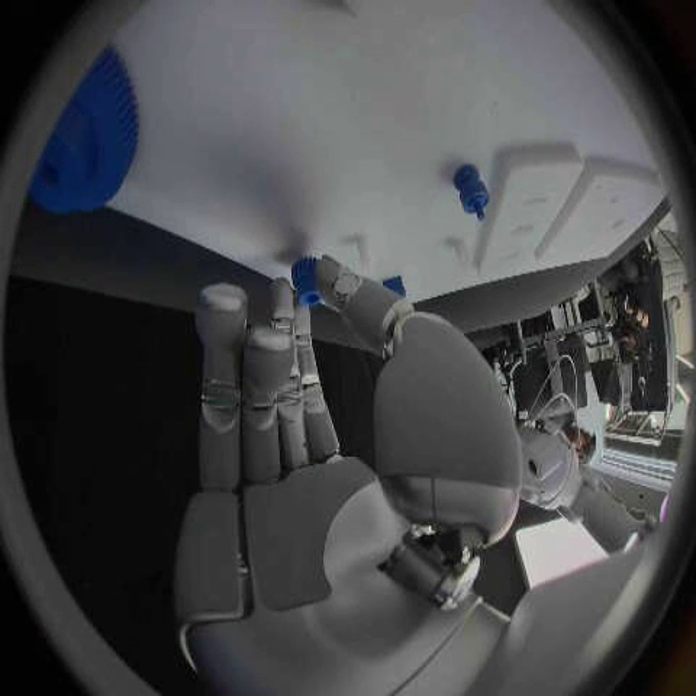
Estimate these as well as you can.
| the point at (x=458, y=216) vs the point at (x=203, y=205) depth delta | 28 mm. |
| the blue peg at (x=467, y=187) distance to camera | 67 mm. |
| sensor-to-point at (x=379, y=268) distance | 158 mm. |
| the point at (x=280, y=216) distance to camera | 92 mm. |
